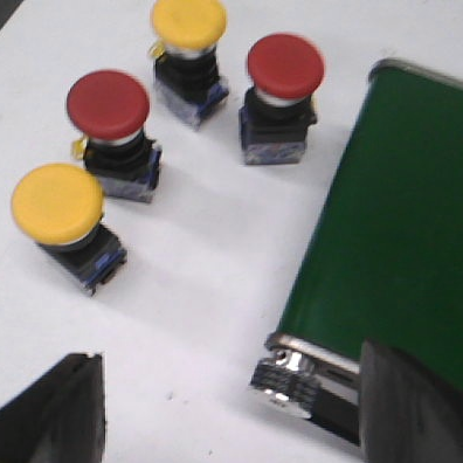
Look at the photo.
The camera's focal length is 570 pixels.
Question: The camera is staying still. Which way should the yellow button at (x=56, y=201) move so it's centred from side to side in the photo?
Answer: Right.

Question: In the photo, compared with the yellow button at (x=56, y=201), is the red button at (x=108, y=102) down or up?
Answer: Up.

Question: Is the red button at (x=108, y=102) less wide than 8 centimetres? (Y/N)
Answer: Y.

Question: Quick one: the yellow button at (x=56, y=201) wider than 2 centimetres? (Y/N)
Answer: Y.

